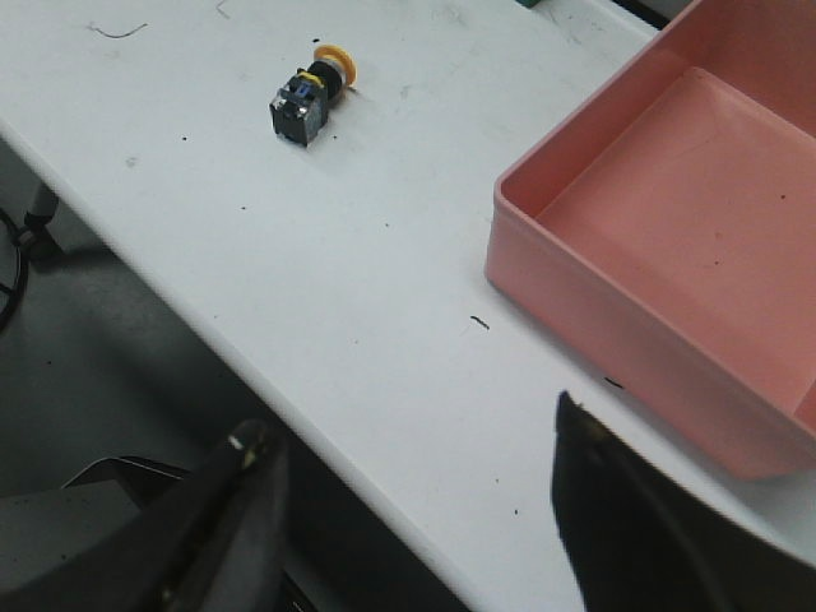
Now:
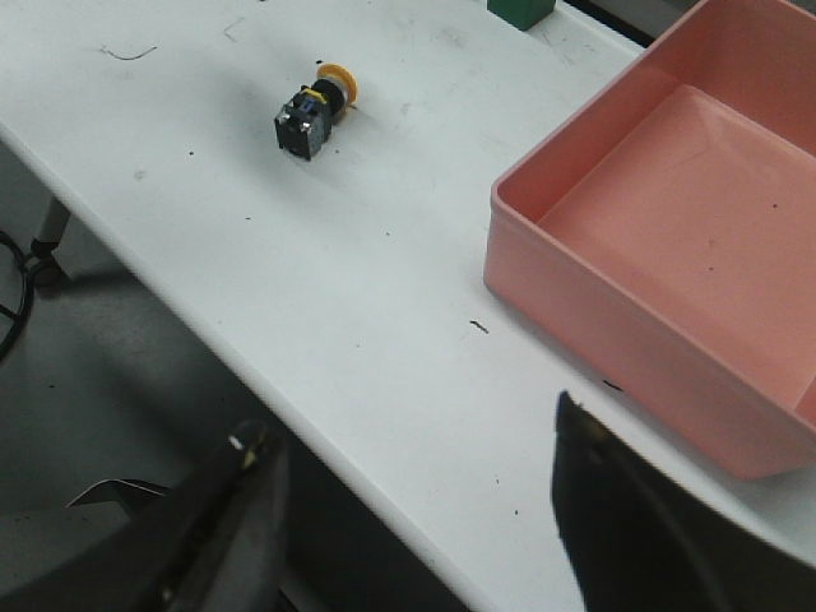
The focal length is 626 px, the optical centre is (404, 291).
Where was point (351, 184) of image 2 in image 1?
[349, 172]
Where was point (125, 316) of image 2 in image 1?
[121, 292]
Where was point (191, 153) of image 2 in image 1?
[184, 139]
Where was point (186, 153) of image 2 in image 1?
[179, 139]
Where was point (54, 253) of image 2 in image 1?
[47, 227]
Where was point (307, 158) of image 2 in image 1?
[304, 145]
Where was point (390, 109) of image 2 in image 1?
[390, 91]
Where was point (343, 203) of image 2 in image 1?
[341, 192]
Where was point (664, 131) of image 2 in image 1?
[672, 117]
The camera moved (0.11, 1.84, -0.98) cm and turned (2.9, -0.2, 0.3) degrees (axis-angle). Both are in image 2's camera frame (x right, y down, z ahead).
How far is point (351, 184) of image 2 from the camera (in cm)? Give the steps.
In image 1: (349, 172)
Lens distortion: small
With the camera's turn undone = (349, 172) rotated by (-2.9, 0.2, -0.3) degrees = (351, 205)
Shift in y = 205 − 184 = 21 px
Pixels from centre = 205 − 291 = -86 px
Depth = (focal length × move down − pixels from centre × move ahead) / shift = (626 × 1.84 − (-86) × (-0.98)) / 21 = (1151.84 − 84.28) / 21 = 1067.56 / 21 = 50.8 cm
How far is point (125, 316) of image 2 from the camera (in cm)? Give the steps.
In image 1: (121, 292)
Lens distortion: small
With the camera's turn undone = (121, 292) rotated by (-2.9, 0.2, -0.3) degrees = (123, 325)
Shift in y = 325 − 316 = 9 px, too small to triangulate
Depth by eye ≈ 127.2 cm
